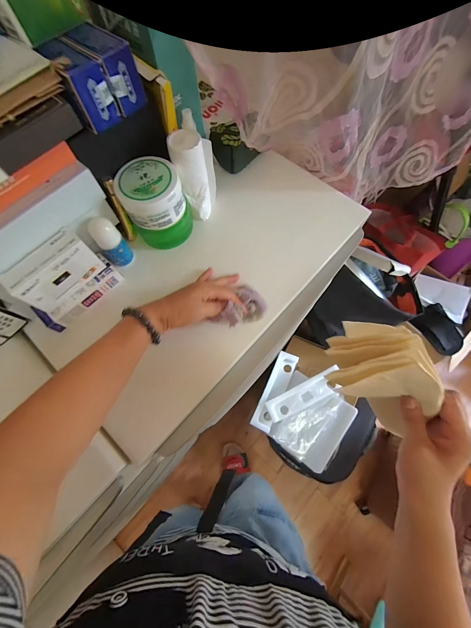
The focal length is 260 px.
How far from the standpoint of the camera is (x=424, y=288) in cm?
112.3

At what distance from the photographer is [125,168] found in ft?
1.26

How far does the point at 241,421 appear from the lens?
130.0 centimetres

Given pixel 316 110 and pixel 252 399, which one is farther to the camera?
pixel 252 399

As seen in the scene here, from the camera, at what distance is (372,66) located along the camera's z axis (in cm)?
31.9

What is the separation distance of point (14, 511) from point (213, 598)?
7.28 inches

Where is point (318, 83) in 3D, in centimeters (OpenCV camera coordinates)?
(10.5, -28.8, 32.4)

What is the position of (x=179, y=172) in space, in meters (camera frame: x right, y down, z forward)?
(-0.086, -0.217, 0.395)

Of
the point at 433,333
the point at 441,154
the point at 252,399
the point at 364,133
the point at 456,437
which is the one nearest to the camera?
the point at 456,437

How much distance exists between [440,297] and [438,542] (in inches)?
43.41

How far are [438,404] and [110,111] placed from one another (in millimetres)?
505

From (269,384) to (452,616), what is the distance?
0.81 metres

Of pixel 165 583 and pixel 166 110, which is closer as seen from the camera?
pixel 165 583

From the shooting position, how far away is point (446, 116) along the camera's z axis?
1.715 feet

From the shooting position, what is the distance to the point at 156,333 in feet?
1.11

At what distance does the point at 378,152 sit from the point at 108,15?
50.0 centimetres

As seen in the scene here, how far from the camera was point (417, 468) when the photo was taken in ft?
0.89

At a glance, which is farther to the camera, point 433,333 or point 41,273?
point 433,333

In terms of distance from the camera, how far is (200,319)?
36.8cm

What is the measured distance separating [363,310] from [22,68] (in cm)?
84.4

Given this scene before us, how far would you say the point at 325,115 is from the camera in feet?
1.20

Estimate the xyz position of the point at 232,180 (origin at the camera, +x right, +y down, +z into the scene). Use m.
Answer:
(-0.006, -0.262, 0.508)

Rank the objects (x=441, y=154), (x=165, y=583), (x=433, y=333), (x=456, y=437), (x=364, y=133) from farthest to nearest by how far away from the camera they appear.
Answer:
(x=433, y=333), (x=441, y=154), (x=364, y=133), (x=456, y=437), (x=165, y=583)
